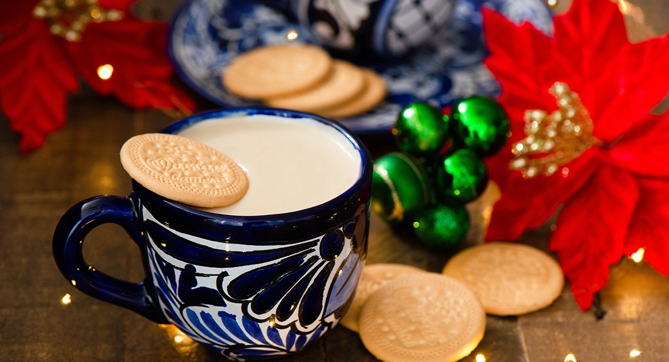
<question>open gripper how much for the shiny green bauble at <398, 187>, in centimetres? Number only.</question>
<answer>3.6</answer>
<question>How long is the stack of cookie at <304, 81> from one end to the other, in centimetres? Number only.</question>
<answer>9.9</answer>
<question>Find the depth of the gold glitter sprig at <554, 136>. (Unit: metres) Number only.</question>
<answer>0.519</answer>
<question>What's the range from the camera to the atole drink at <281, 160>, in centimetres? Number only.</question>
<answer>44.9</answer>
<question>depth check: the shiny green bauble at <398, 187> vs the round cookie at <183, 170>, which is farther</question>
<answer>shiny green bauble</answer>
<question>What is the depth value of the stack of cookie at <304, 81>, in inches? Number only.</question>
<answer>24.0</answer>
